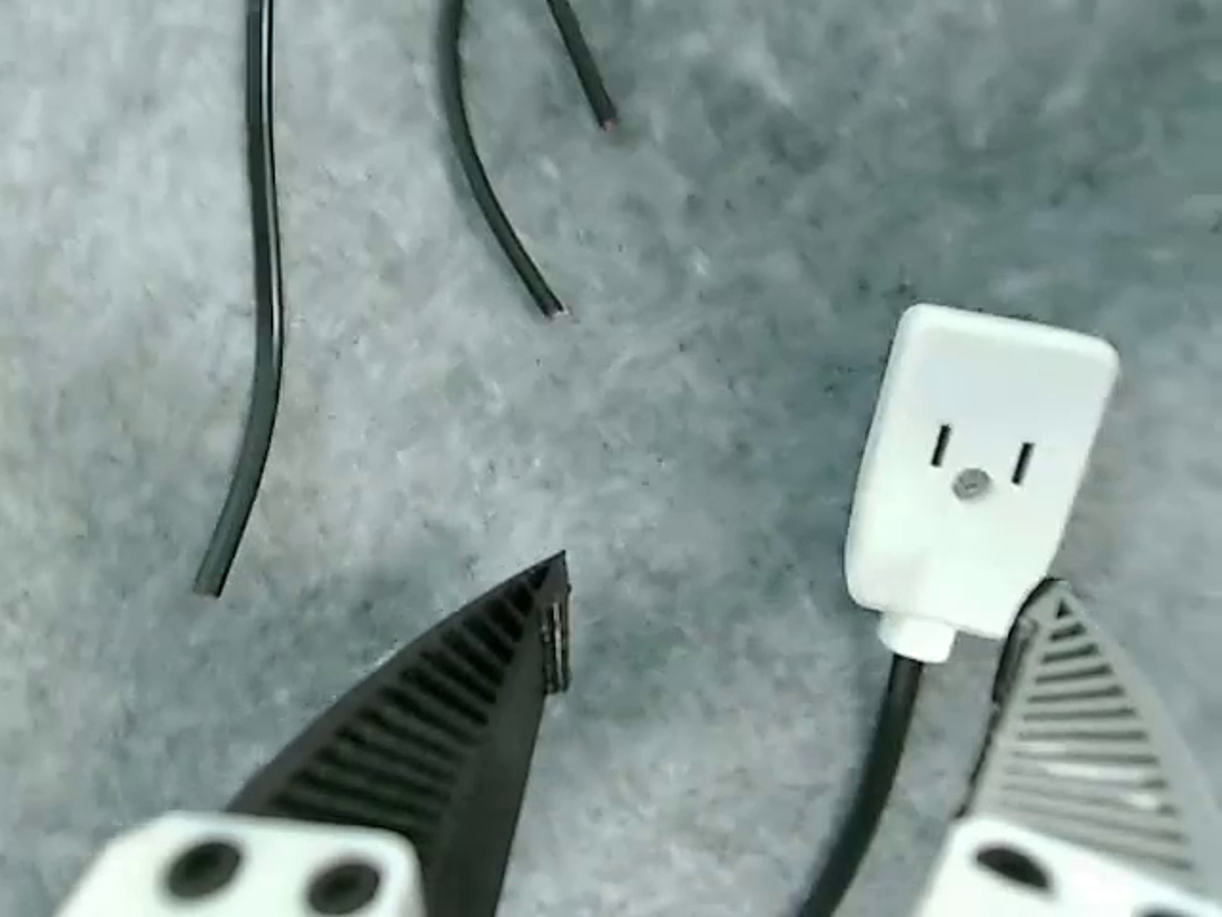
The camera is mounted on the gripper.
Depth to the plug at column 990, row 409, please. Answer in a sentence. The camera is separated from the plug at column 990, row 409 by 130 millimetres.
I'm curious how long the plug at column 990, row 409 is. Answer in a sentence. The true length of the plug at column 990, row 409, not its pixel size, is 56 millimetres.
